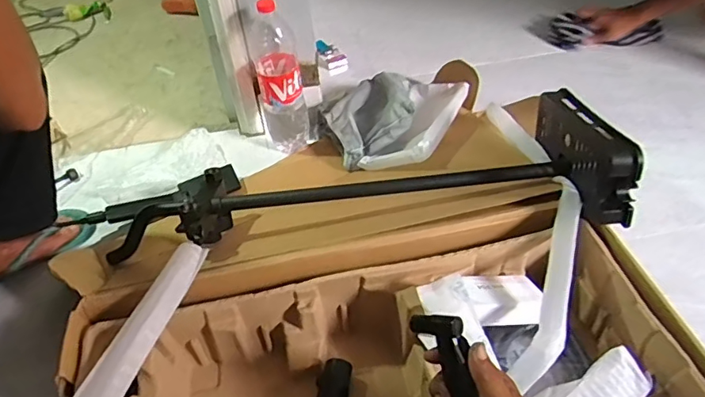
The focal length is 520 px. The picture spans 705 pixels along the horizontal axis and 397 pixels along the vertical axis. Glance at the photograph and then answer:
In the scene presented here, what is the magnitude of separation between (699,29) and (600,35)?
0.817 m

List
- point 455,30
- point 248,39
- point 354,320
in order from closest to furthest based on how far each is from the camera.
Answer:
1. point 354,320
2. point 248,39
3. point 455,30

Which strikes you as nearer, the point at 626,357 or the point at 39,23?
the point at 626,357

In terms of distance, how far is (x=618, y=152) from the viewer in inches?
27.36

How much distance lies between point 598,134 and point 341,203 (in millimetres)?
417

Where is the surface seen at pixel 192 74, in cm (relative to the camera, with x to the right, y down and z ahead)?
(-42.8, -33.2, 139.8)

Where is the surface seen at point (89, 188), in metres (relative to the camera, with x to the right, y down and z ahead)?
(-0.530, -0.021, 1.055)

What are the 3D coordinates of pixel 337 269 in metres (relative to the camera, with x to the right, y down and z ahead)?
(-0.021, 0.103, 0.755)

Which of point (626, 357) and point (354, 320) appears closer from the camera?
point (626, 357)

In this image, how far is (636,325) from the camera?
683 millimetres

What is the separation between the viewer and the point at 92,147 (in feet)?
4.013

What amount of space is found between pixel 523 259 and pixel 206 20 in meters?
0.714

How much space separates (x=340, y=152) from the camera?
107.8 cm

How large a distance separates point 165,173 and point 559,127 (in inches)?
29.39

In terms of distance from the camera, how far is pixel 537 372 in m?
0.624

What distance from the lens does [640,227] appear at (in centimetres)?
100.0

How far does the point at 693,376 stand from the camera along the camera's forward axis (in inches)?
24.21

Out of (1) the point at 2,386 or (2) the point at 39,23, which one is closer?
(1) the point at 2,386

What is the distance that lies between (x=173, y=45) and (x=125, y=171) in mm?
616

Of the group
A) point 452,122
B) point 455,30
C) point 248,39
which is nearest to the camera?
point 248,39

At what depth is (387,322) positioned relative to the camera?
30.10 inches

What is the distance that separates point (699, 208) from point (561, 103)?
1.387 ft

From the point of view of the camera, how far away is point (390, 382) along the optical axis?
0.735 m
